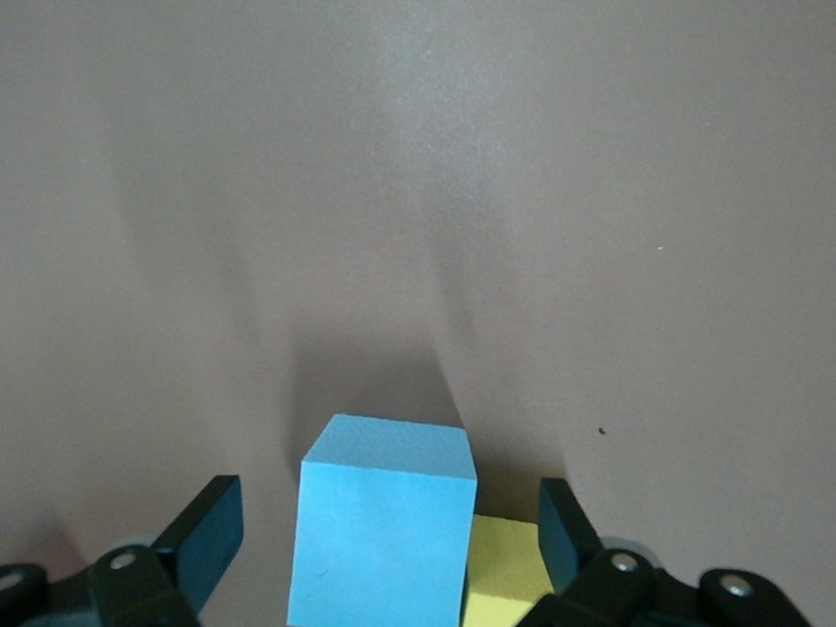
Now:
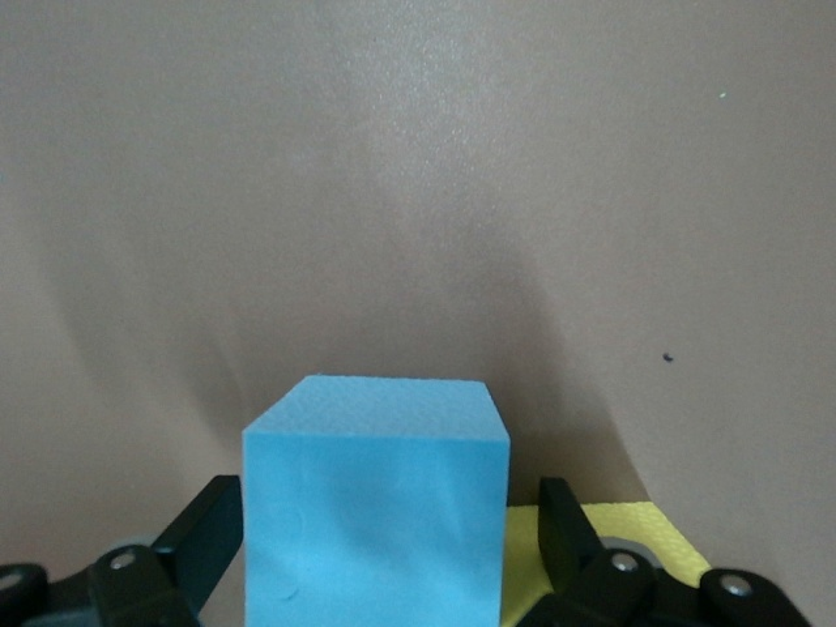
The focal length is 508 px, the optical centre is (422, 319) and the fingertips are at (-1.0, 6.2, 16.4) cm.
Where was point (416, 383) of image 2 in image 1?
[415, 426]
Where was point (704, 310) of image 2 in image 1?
[632, 399]
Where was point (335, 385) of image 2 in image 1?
[356, 425]
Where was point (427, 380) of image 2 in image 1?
[423, 425]
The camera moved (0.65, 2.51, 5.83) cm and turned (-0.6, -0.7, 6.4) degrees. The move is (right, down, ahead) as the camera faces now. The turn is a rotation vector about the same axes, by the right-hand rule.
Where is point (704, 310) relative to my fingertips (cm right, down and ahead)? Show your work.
Match in image 1: (632, 399)
Lens distortion: small
Without the rotation = (632, 399) rotated by (0.6, 0.7, -6.4) degrees = (646, 370)
Disparity in y = 370 − 310 = 60 px
Pixels from centre = 370 − 319 = 51 px
Depth = (focal length × move down − pixels from centre × move ahead) / disparity = (508 × 2.51 − 51 × 5.83) / 60 = (1275.08 − 297.33) / 60 = 977.75 / 60 = 16.3 cm
Right of the camera = (x − centre x) × depth / focal length = (704 − 422) × 16.3 / 508 = 9.0 cm
Down from the camera = (y − centre y) × depth / focal length = (310 − 319) × 16.3 / 508 = -0.3 cm
Offset = (right, down, depth) − fingertips = (9.0, -0.3, 16.3) − (-1.0, 6.2, 16.4) = (10.0, -6.5, -0.1) cm
Would the fingertips close on that exact spot? no
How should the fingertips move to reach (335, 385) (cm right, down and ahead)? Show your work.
Match in image 1: (356, 425)
Lens distortion: small
Without the rotation = (356, 425) rotated by (0.6, 0.7, -6.4) degrees = (374, 426)
Disparity in y = 426 − 385 = 41 px
Pixels from centre = 426 − 319 = 107 px
Depth = (focal length × move down − pixels from centre × move ahead) / disparity = (508 × 2.51 − 107 × 5.83) / 41 = (1275.08 − 623.81) / 41 = 651.27 / 41 = 15.9 cm
Right of the camera = (x − centre x) × depth / focal length = (335 − 422) × 15.9 / 508 = -2.7 cm
Down from the camera = (y − centre y) × depth / focal length = (385 − 319) × 15.9 / 508 = 2.1 cm
Offset = (right, down, depth) − fingertips = (-2.7, 2.1, 15.9) − (-1.0, 6.2, 16.4) = (-1.7, -4.1, -0.5) cm
Would the fingertips close on that exact spot? no
